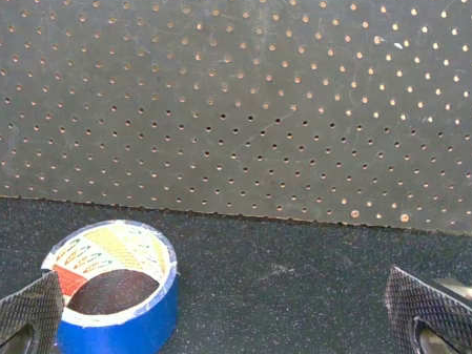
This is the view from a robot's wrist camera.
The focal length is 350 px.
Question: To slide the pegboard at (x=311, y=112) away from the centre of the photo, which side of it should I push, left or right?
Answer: left

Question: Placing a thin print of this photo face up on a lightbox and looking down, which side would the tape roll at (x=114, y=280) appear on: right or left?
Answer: left

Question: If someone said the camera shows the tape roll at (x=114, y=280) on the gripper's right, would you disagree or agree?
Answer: disagree

